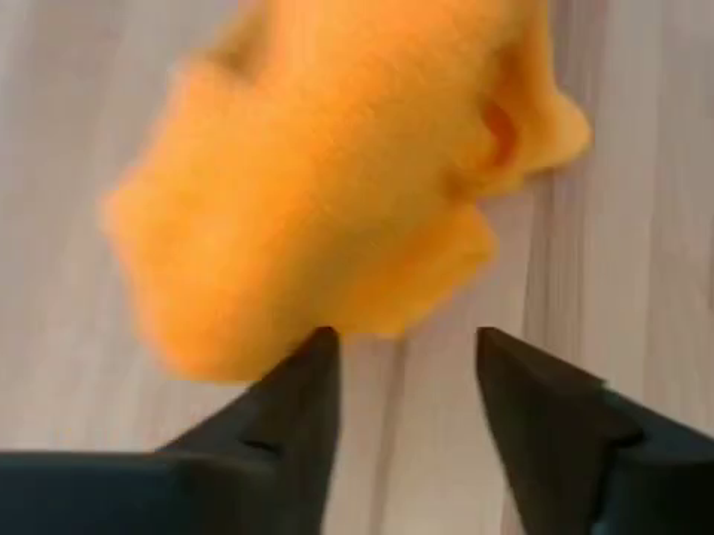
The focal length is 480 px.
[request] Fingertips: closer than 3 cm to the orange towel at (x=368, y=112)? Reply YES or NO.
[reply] NO.
